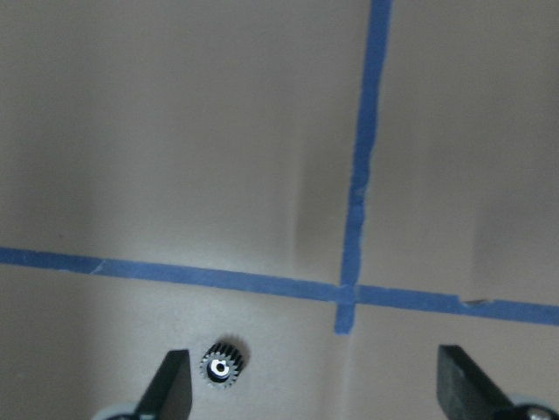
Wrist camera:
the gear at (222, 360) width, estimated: 2.1 cm
